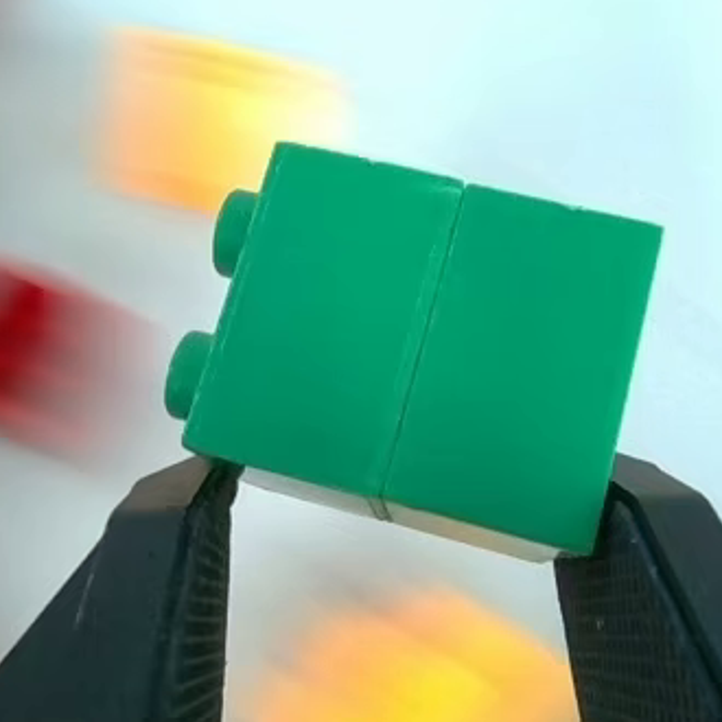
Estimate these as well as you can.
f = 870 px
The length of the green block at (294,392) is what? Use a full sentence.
Measured end to end, the green block at (294,392) is approximately 3.4 cm.
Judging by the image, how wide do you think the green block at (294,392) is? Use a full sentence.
Side to side, the width of the green block at (294,392) is about 2.0 cm.
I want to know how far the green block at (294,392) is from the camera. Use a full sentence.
The range from the camera to the green block at (294,392) is 8.6 cm.
